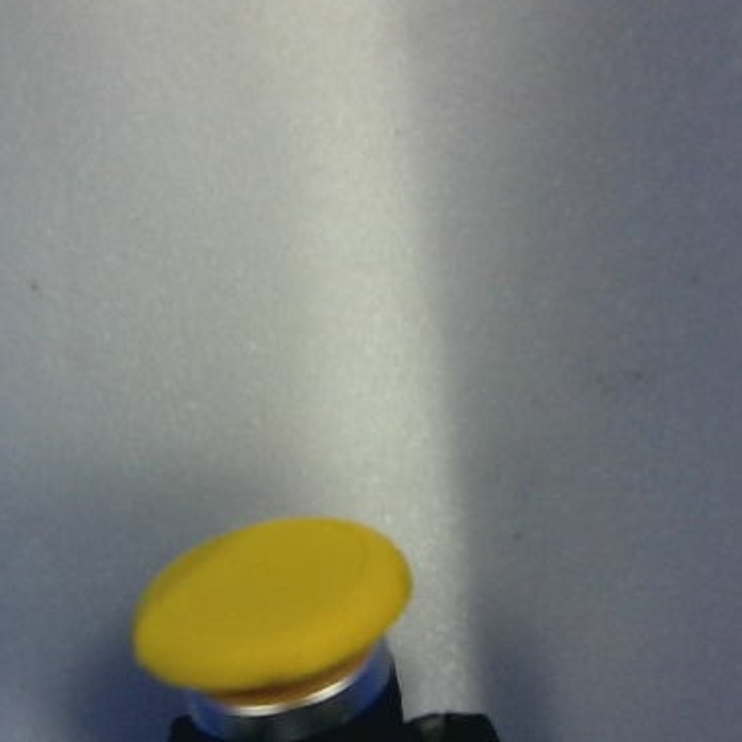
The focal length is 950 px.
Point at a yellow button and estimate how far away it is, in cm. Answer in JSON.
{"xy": [272, 604], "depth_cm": 13.3}
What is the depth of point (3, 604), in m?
0.16
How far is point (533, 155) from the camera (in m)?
0.14
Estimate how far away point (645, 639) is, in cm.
16.1
